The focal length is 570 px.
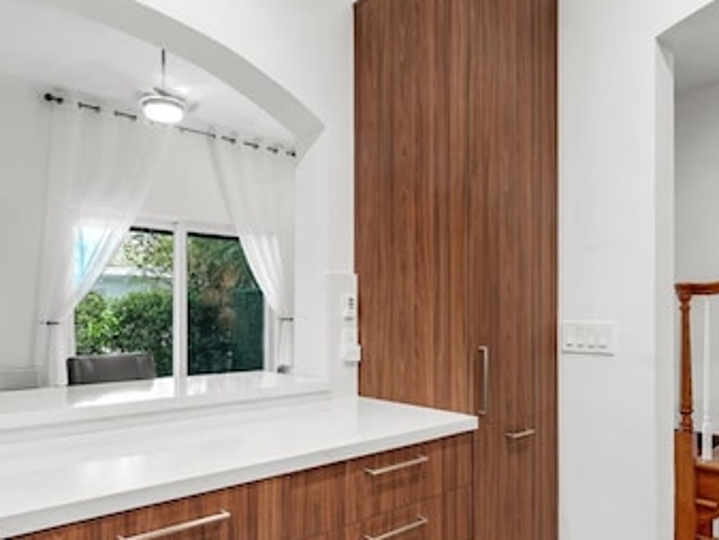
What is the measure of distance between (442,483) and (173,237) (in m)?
3.63

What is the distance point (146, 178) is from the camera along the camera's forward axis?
14.4ft

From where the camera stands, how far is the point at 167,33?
76.7 inches

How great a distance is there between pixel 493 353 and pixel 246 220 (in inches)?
136

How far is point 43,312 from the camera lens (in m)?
3.97

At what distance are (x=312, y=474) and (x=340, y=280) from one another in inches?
40.0

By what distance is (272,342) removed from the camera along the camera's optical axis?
17.2 feet

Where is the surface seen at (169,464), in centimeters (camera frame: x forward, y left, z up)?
(125, 43, -44)

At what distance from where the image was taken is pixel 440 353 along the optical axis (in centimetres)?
195

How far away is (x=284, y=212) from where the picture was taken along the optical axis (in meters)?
5.33

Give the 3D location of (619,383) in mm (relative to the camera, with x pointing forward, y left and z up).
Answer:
(2030, -943, -417)

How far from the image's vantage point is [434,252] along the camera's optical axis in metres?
2.00

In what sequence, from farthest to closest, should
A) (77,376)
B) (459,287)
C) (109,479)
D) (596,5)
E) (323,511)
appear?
(77,376)
(596,5)
(459,287)
(323,511)
(109,479)

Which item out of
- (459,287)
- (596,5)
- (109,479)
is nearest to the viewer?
(109,479)

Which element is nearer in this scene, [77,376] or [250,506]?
[250,506]

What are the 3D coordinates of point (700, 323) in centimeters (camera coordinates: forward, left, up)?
(357, -215, -35)

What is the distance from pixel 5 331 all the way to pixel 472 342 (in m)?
3.44

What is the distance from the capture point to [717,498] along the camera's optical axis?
2546mm

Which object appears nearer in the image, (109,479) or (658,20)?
(109,479)

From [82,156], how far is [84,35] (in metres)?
1.10

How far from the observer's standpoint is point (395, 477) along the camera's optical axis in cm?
155

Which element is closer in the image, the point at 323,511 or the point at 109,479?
the point at 109,479

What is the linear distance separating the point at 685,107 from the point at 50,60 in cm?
404
